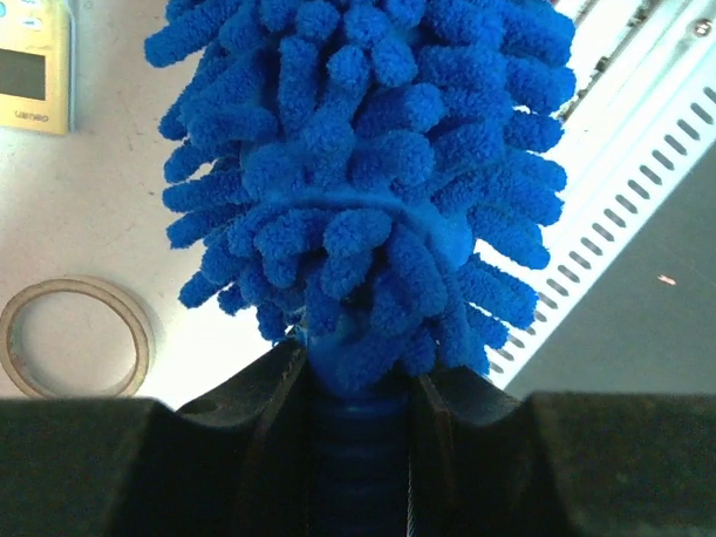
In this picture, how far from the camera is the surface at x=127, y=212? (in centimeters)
27.7 centimetres

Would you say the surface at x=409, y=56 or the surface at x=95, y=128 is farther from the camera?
the surface at x=95, y=128

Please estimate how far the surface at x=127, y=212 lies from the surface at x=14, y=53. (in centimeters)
9.7 centimetres

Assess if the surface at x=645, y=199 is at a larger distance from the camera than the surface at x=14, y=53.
yep

